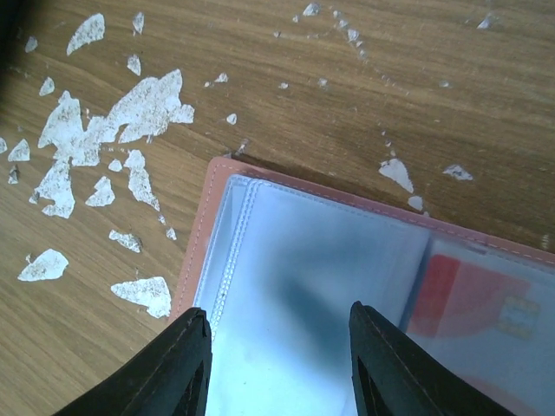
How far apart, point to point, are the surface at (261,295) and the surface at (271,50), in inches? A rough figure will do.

4 inches

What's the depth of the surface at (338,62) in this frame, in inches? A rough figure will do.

5 inches

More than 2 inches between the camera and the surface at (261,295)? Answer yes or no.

Yes

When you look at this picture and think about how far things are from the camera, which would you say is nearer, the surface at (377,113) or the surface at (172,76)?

The surface at (377,113)

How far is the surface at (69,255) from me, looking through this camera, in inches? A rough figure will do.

7 inches

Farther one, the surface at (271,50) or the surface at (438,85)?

The surface at (271,50)

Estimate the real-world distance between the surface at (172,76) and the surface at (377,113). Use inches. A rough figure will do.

4 inches

